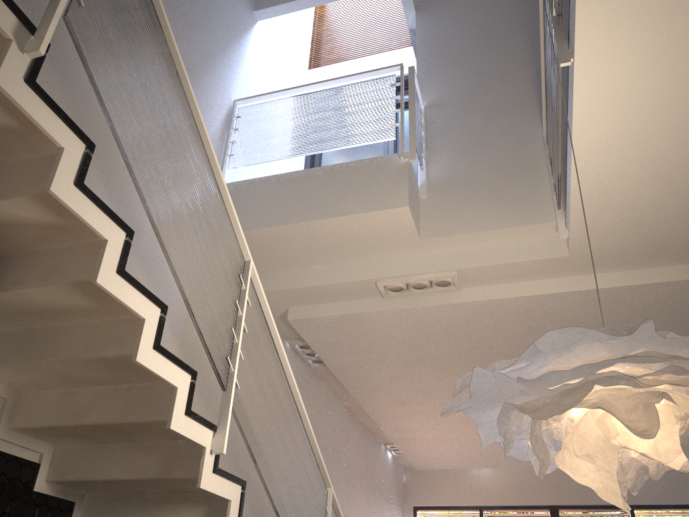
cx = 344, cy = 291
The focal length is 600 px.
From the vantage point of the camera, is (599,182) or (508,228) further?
(508,228)

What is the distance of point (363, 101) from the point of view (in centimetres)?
484

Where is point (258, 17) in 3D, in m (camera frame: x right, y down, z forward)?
(-0.88, -2.80, 6.09)

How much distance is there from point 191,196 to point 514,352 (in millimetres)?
3905

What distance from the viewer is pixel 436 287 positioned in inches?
189

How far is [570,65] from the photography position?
10.0 ft

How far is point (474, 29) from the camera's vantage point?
5579 mm

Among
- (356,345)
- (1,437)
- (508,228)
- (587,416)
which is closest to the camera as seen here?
(587,416)

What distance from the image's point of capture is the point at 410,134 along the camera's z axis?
4.56m

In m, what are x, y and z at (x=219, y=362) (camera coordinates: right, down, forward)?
(-0.56, 0.32, 2.68)

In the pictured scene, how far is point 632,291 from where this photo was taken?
4.53 meters

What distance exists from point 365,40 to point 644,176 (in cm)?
491

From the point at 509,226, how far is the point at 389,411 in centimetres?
357

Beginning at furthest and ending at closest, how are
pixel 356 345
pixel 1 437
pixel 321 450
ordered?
pixel 321 450 → pixel 356 345 → pixel 1 437

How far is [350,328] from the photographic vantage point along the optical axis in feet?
17.5

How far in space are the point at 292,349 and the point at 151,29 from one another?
4.00 meters

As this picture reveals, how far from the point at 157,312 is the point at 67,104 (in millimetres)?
1654

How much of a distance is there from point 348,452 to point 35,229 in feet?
19.3

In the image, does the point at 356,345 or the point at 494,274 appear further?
the point at 356,345

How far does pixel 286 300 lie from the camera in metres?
5.19

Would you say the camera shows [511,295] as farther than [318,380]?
No

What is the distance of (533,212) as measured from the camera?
14.6 feet

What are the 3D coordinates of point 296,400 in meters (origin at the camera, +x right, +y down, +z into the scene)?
(-0.29, 0.65, 3.54)
